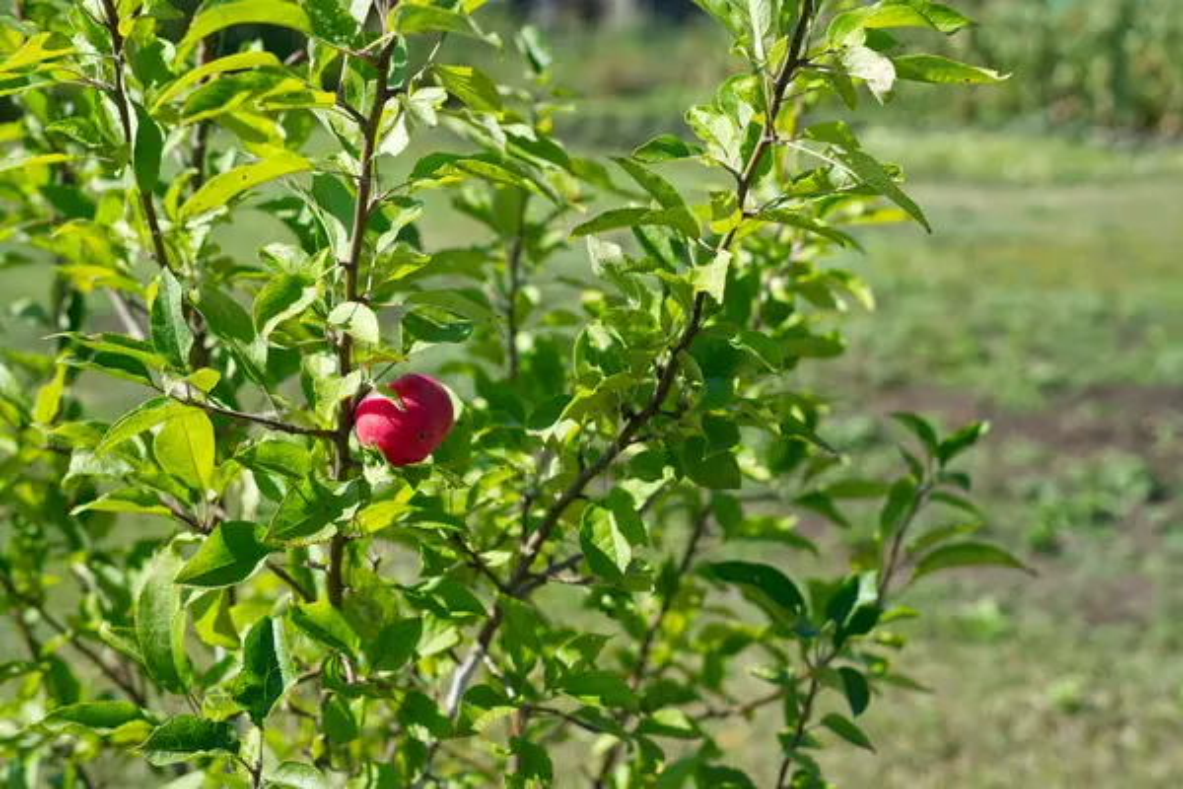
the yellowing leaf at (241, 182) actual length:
0.08m.
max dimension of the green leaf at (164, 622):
0.09m.
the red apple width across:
0.06m.
